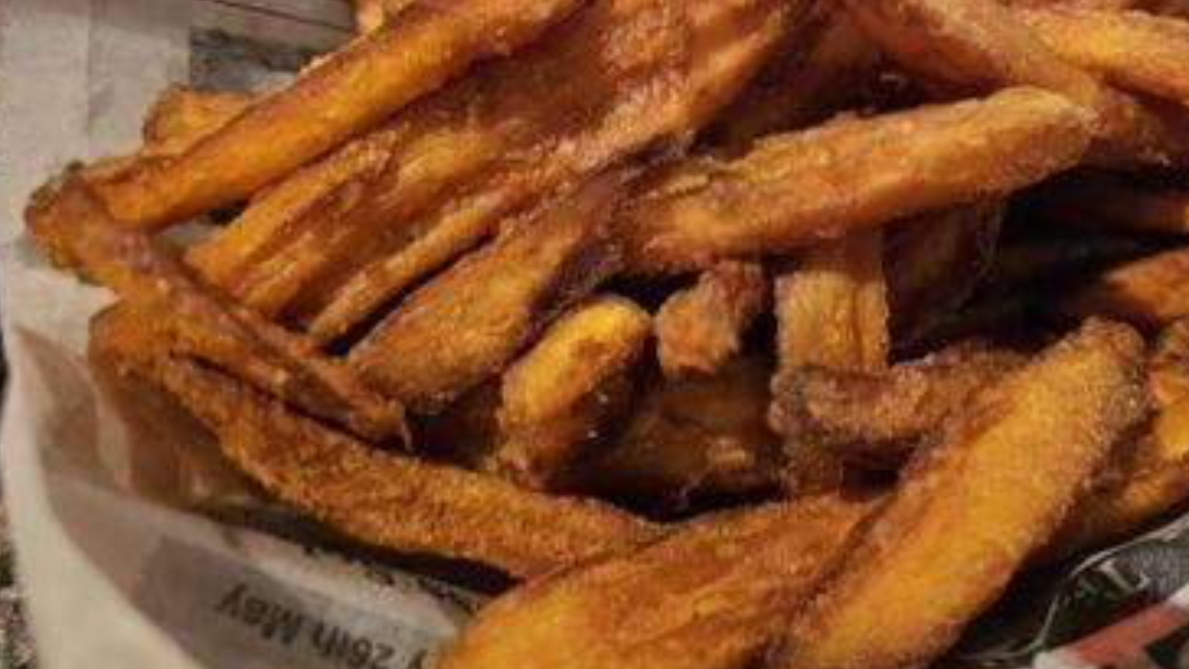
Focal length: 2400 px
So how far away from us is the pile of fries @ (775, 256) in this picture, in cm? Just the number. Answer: 31.9
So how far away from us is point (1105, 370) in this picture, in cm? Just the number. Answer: 30.7
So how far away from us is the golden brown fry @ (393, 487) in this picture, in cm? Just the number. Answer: 30.4
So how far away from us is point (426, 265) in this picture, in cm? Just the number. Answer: 31.6
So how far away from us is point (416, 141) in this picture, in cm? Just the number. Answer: 31.7
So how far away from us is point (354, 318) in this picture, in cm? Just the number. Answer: 31.4
